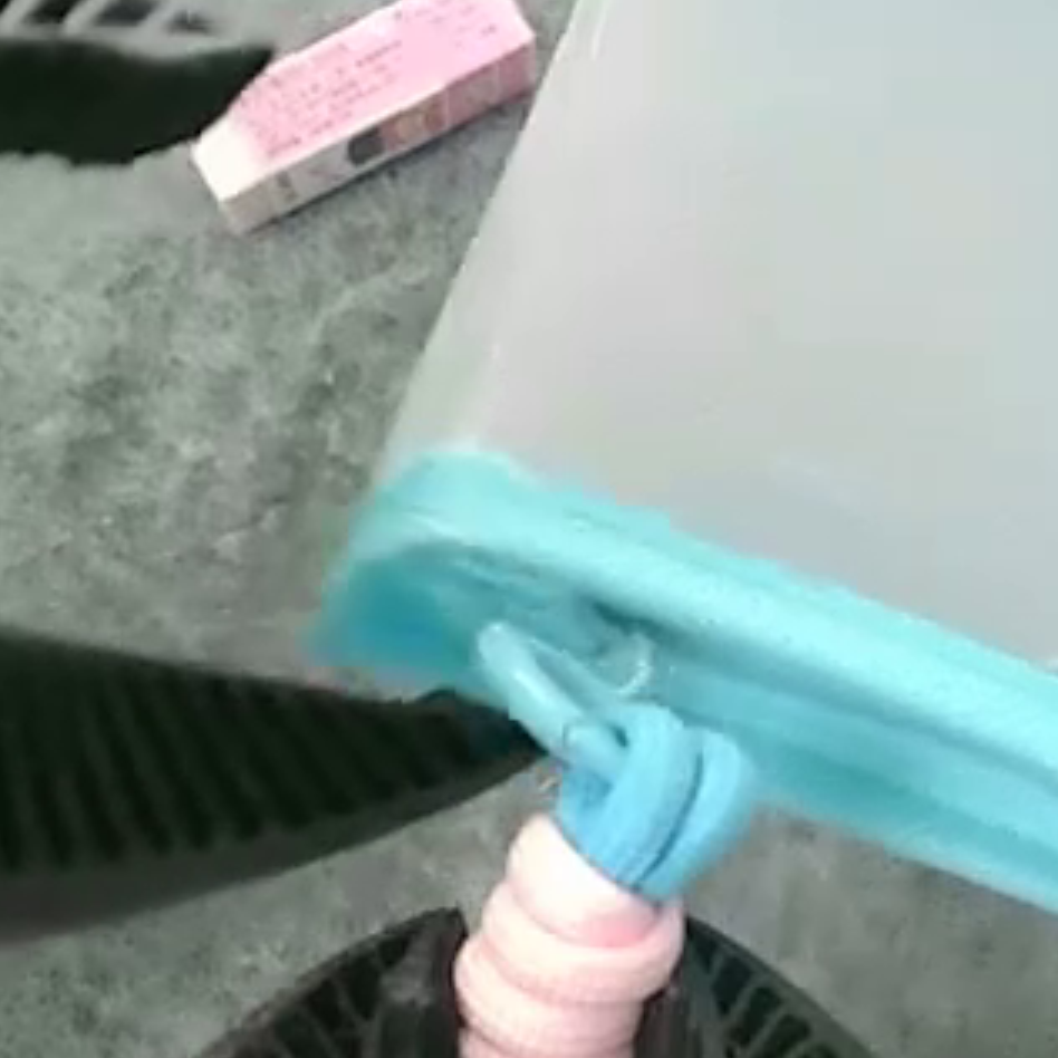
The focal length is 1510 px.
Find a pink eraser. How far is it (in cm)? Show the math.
Location: (369, 82)
Endpoints: (203, 176), (523, 16)
Apparent span = √((523 − 203)² + (176 − 16)²) = 358 px
Real span ≈ 6.1 cm
Depth = focal length × real span ÷ apparent span = 1510 × 6.1 ÷ 358 = 25.7 cm
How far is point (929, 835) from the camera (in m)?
0.174
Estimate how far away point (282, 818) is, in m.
0.131
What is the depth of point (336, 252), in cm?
26.3
